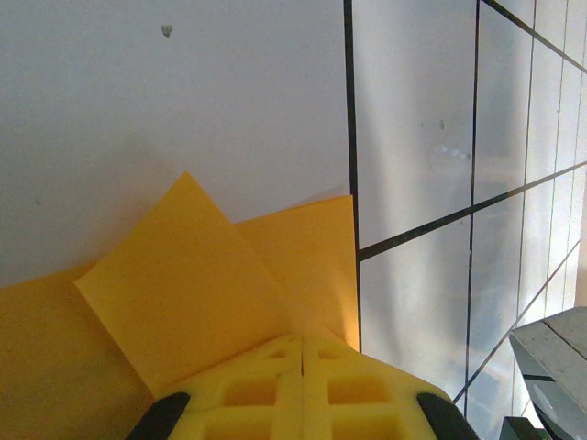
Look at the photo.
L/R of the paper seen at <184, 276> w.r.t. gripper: left
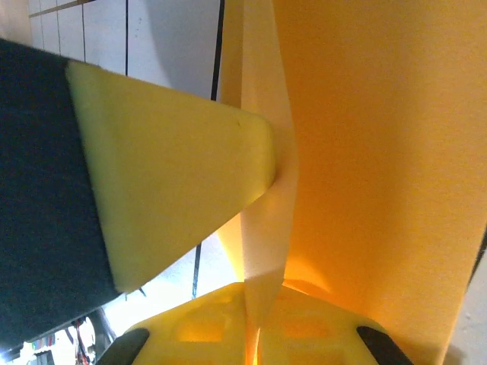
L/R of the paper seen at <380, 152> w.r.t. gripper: right
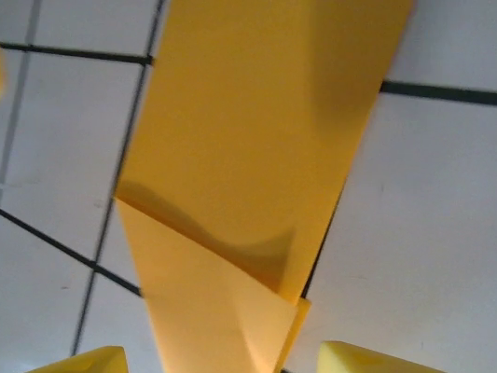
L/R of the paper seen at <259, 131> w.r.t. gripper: right
